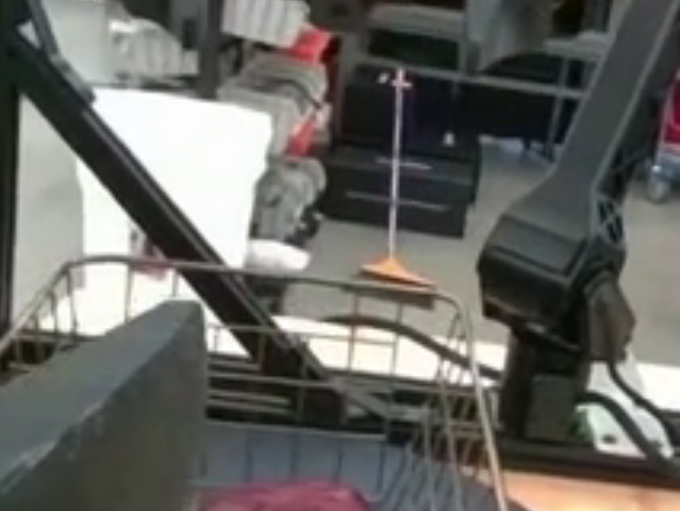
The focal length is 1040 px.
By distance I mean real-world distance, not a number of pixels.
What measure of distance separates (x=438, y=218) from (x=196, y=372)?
3.382 meters

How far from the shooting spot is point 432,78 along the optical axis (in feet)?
11.971

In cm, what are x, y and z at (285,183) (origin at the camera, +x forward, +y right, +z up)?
(281.8, -14.0, 19.9)

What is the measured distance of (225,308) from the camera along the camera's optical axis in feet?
2.083

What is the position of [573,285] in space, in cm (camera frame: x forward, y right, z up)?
(61.4, 14.1, -1.8)

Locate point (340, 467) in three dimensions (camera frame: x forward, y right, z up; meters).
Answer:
(0.624, 0.002, -0.124)

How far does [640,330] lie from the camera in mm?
2830

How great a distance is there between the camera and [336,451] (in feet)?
2.094

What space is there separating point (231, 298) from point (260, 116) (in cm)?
169.0

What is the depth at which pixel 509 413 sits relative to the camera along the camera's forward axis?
0.661 meters

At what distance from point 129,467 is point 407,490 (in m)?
0.537

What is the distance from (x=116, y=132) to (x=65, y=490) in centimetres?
55.4

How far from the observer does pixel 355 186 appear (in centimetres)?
342.7

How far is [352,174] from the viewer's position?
11.242 feet

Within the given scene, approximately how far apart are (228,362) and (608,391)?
0.252 metres

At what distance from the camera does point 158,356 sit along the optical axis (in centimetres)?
9.4

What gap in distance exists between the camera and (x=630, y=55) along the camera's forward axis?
623mm
